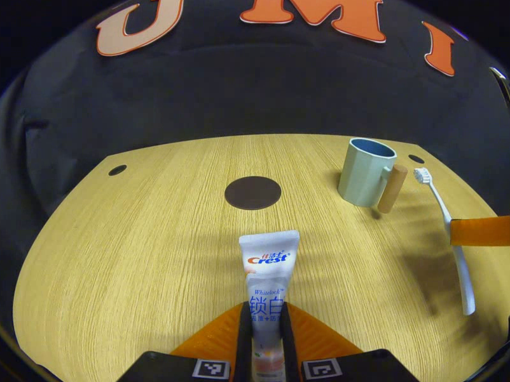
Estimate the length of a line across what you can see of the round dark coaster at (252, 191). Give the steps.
Actual size ~ 9.6 cm
Edge pixels: (224, 192), (280, 192)
Size in the image = 280 - 224 = 56 px
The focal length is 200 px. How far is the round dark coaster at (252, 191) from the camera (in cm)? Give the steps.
Depth = focal length * actual size / size in the image = 200 * 9.6 / 56 = 34.3 cm
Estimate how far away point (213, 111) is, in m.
0.497
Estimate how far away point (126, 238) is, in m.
0.258
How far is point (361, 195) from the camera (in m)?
0.306
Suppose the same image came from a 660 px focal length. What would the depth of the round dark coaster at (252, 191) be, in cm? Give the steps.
Depth = focal length * actual size / size in the image = 660 * 9.6 / 56 = 113.1 cm
